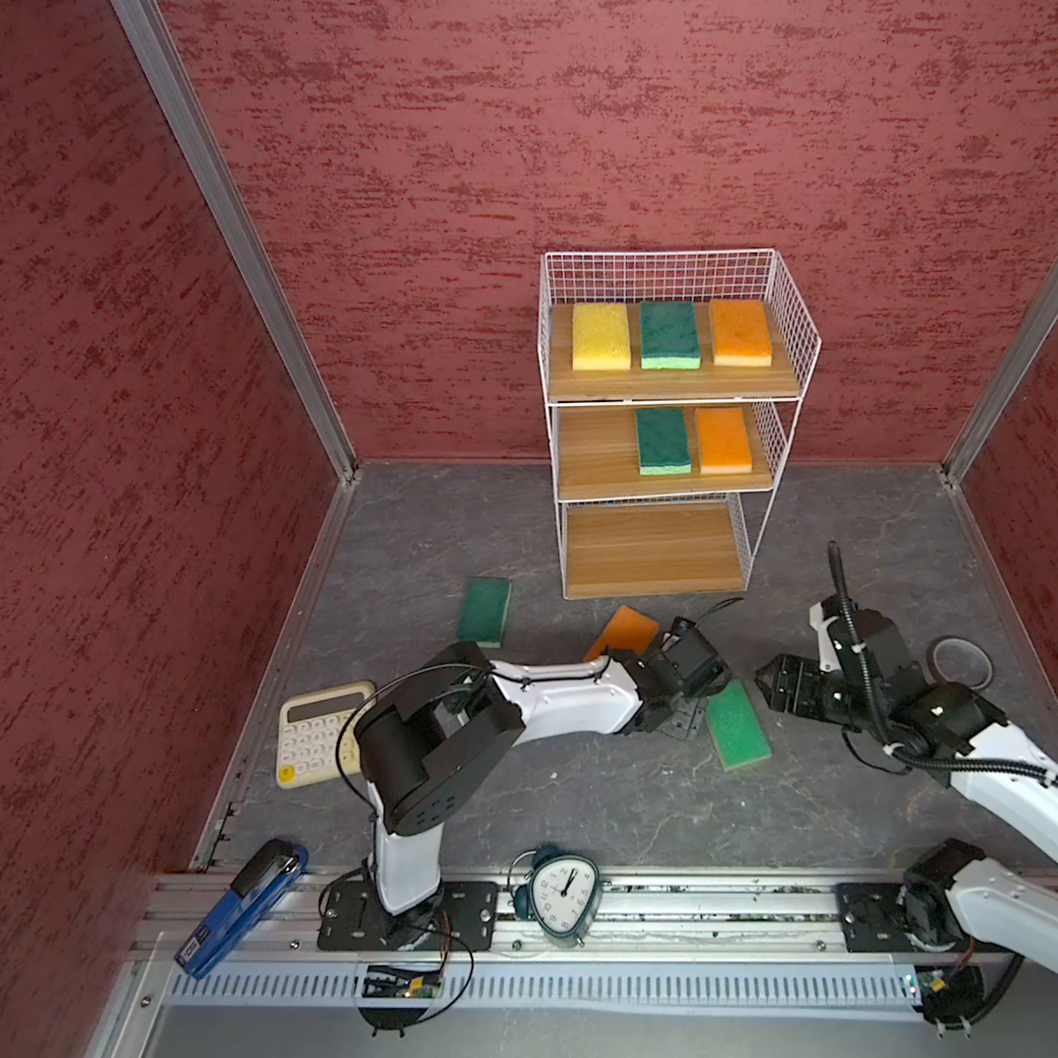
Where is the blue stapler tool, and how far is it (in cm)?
(276, 865), 76.7 cm
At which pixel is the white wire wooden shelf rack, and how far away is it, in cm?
(677, 381), 75.1 cm
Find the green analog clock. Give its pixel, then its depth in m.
(559, 892), 0.741 m
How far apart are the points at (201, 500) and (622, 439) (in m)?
0.57
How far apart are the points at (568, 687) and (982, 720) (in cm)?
36.6
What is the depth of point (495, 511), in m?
1.17
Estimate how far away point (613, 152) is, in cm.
82.6
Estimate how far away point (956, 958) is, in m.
0.73
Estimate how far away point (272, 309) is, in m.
0.99
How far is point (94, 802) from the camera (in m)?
0.69
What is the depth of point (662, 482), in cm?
86.7
